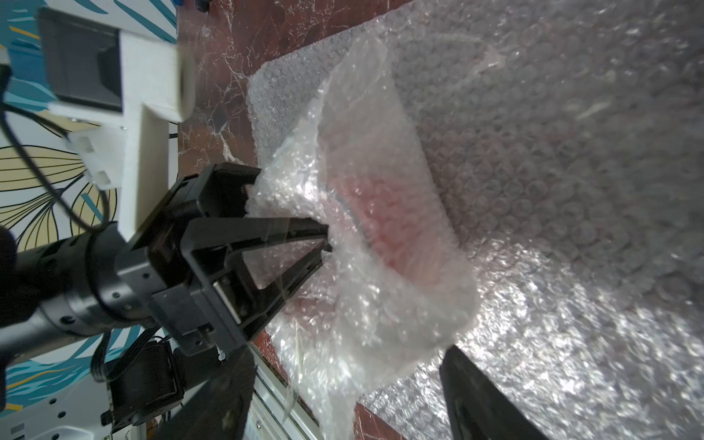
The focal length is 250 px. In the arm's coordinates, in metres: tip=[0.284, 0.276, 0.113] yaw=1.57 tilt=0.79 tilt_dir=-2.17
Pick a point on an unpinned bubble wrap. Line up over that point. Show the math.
Unpinned bubble wrap: at (551, 95)
Spot straight below the gripper: (356, 351)
Error right in the image ≈ 0.055 m
Error up in the image ≈ 0.108 m
Image right, in the arm's axes = (cos(yaw), sin(yaw)) = (cos(1.57), sin(1.57)) = (0.001, 1.000)
Image up, in the arm's axes = (-sin(yaw), cos(yaw)) = (-1.000, 0.001)
Move = error right * image right + error up * image up = 0.055 * (0.001, 1.000) + 0.108 * (-1.000, 0.001) = (-0.108, 0.055) m
Goal = tip + move = (0.284, 0.276) + (-0.108, 0.055) = (0.176, 0.331) m
Length of the move = sqrt((-0.108)^2 + 0.055^2) = 0.121 m
Lined up to begin with (within 0.02 m)? 0.121 >= 0.02, so no
